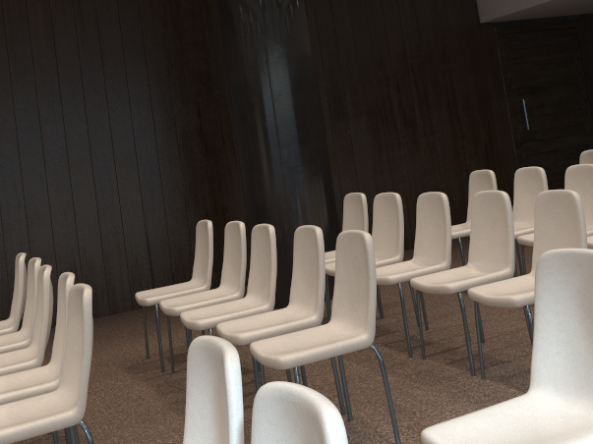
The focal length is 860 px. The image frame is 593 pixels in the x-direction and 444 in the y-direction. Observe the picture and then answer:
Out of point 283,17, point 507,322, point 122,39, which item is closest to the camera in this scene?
point 507,322

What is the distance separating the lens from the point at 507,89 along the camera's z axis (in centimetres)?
1024

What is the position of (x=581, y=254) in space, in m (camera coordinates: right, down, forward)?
(0.84, 0.10, 2.55)

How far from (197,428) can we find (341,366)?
2077 millimetres

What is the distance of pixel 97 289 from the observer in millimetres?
8496

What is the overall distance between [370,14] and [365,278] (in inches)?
241

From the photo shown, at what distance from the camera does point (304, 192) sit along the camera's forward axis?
736 cm

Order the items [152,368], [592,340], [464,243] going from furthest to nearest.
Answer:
[464,243] → [152,368] → [592,340]

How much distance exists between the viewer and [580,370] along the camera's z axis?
8.56 feet

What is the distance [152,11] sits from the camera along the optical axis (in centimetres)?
859

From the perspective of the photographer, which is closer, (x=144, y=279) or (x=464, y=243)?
(x=144, y=279)

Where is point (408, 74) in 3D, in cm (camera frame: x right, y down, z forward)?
(128, -168, 973)

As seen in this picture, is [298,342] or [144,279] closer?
[298,342]

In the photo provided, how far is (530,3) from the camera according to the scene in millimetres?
9168

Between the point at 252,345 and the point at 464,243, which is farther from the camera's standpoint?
the point at 464,243

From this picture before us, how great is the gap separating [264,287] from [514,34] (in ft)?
21.1

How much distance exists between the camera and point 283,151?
731 cm

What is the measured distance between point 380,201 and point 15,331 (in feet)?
8.34

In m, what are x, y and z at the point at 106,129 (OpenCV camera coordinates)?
(-1.84, -0.90, 8.47)

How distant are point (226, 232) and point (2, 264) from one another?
3.22 m

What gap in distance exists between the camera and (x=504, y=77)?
1022 cm

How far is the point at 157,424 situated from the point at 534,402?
2.60 m

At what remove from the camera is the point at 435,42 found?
9.85 m
